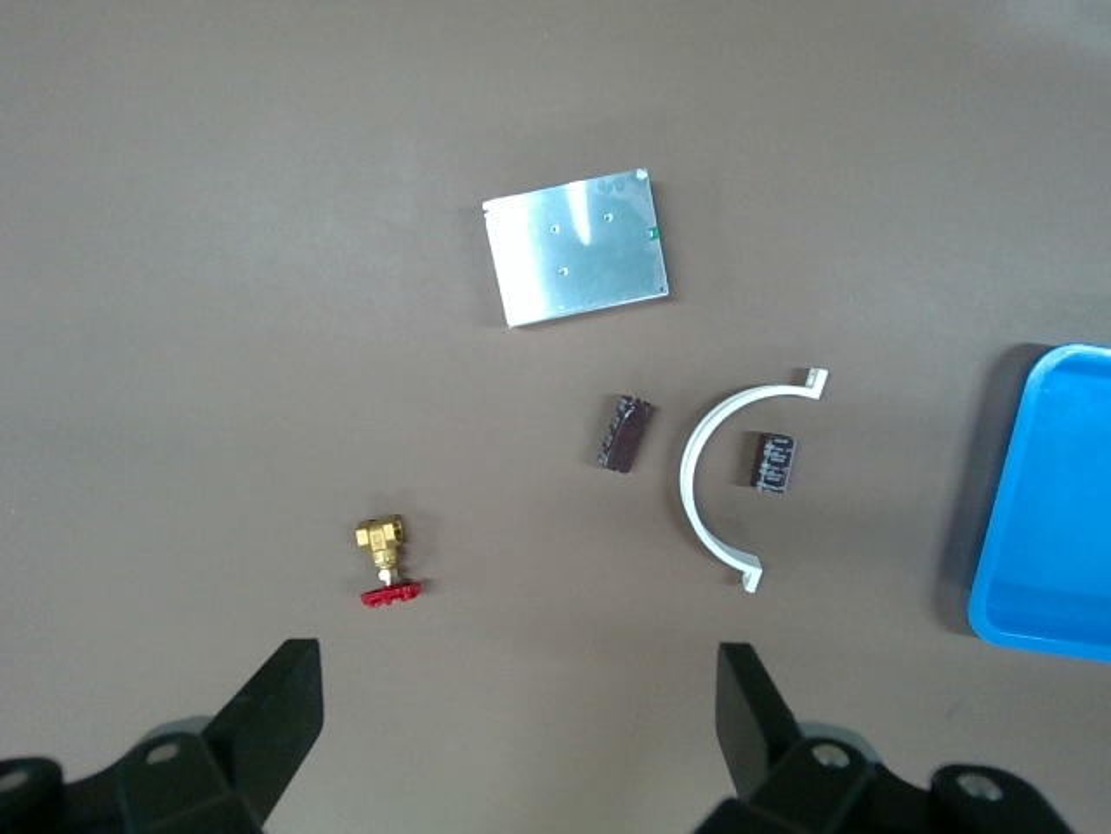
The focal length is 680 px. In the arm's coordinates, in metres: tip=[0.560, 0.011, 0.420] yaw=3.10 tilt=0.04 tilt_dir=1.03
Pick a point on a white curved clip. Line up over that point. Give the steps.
White curved clip: pixel (735, 556)
Spot straight below the gripper: (559, 435)
Error right in the image ≈ 0.151 m
Error up in the image ≈ -0.106 m
Image right, in the arm's axes = (cos(yaw), sin(yaw)) = (cos(3.10), sin(3.10)) = (-0.999, 0.042)
Image up, in the arm's axes = (-sin(yaw), cos(yaw)) = (-0.042, -0.999)
Move = error right · image right + error up · image up = 0.151 · (-0.999, 0.042) + (-0.106) · (-0.042, -0.999) = (-0.146, 0.112) m
Target = tip + move = (0.560, 0.011) + (-0.146, 0.112) = (0.414, 0.123) m
Distance to move = √((-0.146)² + 0.112²) = 0.184 m
Lined up before the move (within 0.02 m)? 0.184 ≥ 0.02, so no
